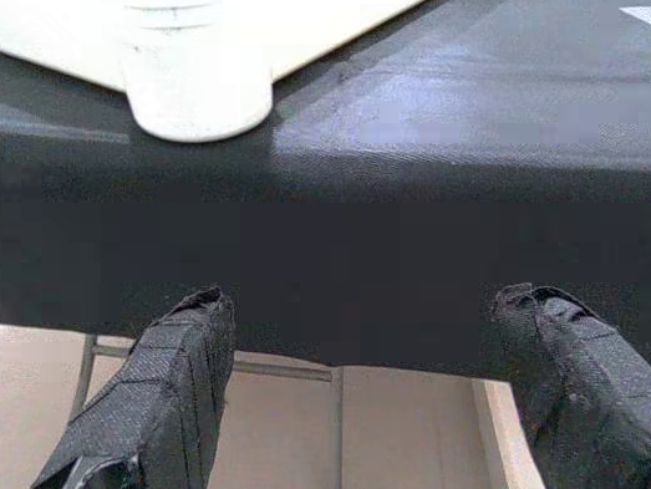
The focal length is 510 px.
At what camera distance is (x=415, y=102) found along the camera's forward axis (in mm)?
244

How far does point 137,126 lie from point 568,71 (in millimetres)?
230

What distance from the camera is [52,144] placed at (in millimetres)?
218

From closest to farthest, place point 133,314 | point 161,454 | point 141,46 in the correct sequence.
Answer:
point 161,454 → point 141,46 → point 133,314

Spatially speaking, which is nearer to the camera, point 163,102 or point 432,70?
point 163,102

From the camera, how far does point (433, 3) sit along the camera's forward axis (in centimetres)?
37.7

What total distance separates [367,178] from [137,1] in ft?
0.35

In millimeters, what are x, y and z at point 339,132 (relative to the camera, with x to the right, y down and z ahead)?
(6, -48, 220)

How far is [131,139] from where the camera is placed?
0.22 meters

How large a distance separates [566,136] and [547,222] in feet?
0.13

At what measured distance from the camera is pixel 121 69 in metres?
0.21

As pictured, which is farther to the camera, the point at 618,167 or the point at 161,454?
the point at 618,167

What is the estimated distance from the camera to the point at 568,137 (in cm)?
22.1

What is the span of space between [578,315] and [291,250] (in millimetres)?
157

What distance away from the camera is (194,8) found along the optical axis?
179 mm

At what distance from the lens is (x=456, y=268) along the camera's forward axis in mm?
227

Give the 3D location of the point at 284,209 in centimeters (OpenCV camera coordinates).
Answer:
(-1.8, -1.5, 21.8)

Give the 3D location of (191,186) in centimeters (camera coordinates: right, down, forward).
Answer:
(-5.7, -2.5, 21.5)

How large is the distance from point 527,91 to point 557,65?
4.8 cm

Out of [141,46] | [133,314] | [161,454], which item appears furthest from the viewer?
[133,314]

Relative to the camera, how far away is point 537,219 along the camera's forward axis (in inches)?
8.41

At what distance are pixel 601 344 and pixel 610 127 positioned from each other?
0.619 feet

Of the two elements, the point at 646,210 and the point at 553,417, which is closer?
the point at 553,417
